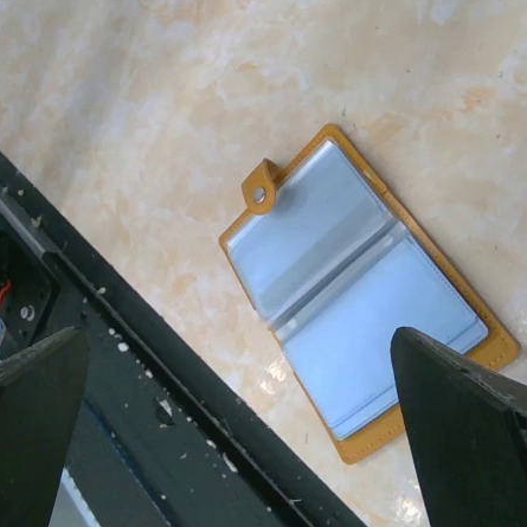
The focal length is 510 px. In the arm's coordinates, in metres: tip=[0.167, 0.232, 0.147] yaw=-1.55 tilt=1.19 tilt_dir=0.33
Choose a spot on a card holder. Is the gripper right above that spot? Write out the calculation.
Card holder: at (345, 271)
Going straight down, the gripper lands at: (406, 355)
Offset right in the image ≈ -0.027 m
Offset up in the image ≈ 0.044 m
Image right, in the arm's axes = (cos(yaw), sin(yaw)) = (cos(-1.55), sin(-1.55)) = (0.021, -1.000)
Image up, in the arm's axes = (-sin(yaw), cos(yaw)) = (1.000, 0.021)
Move = offset right × image right + offset up × image up = -0.027 × (0.021, -1.000) + 0.044 × (1.000, 0.021) = (0.043, 0.028) m
Goal = tip + move = (0.167, 0.232) + (0.043, 0.028) = (0.210, 0.260) m
Distance to move = √(0.043² + 0.028²) = 0.051 m
Lined up (within 0.02 m)? 0.051 ≥ 0.02, so no
